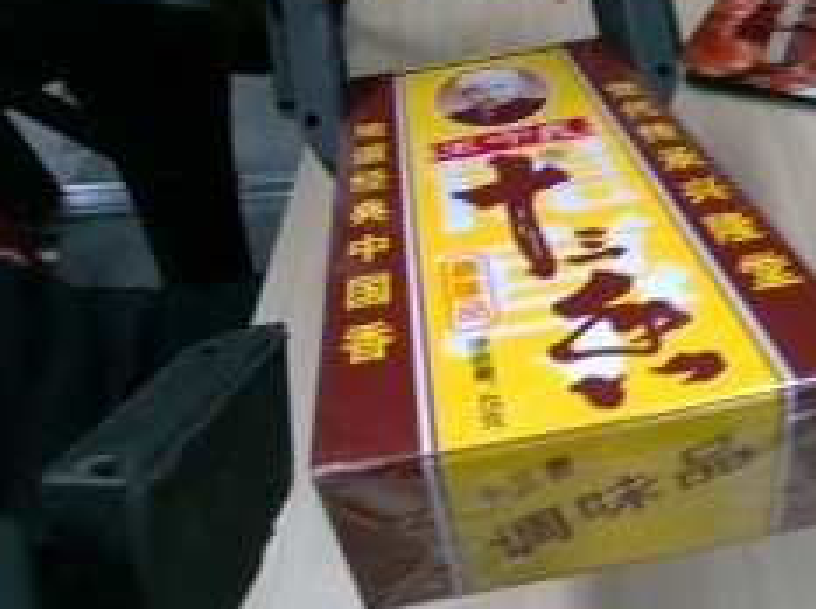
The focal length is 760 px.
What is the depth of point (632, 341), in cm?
8.7
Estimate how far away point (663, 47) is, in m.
0.152
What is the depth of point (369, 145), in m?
0.134
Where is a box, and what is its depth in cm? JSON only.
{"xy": [611, 386], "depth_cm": 8.2}
